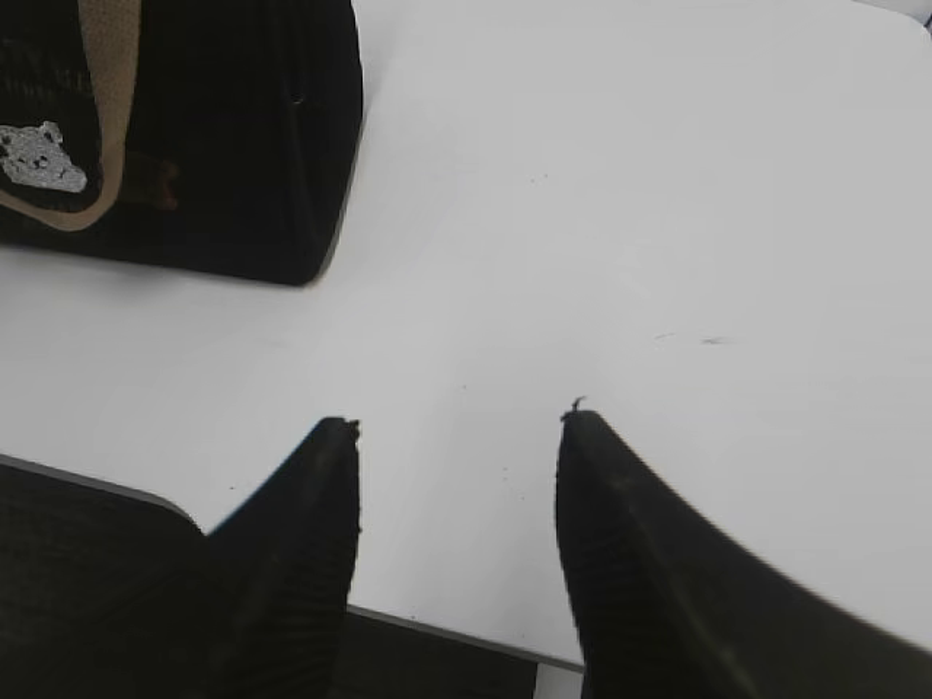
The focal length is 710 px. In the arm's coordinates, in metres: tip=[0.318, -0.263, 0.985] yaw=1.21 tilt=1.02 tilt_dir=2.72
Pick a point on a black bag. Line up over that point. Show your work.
Black bag: at (220, 131)
Going straight down, the gripper lands at: (406, 673)
Offset right in the picture ≈ -0.095 m
Offset up in the picture ≈ 0.212 m
Picture right, in the arm's axes = (cos(yaw), sin(yaw)) = (cos(1.21), sin(1.21)) = (0.353, 0.936)
Picture up, in the arm's axes = (-sin(yaw), cos(yaw)) = (-0.936, 0.353)
Move = offset right × picture right + offset up × picture up = -0.095 × (0.353, 0.936) + 0.212 × (-0.936, 0.353) = (-0.232, -0.014) m
Target = tip + move = (0.318, -0.263) + (-0.232, -0.014) = (0.086, -0.277) m
Distance to move = √((-0.232)² + (-0.014)²) = 0.232 m
Lined up before moving (within 0.02 m)? 0.232 ≥ 0.02, so no
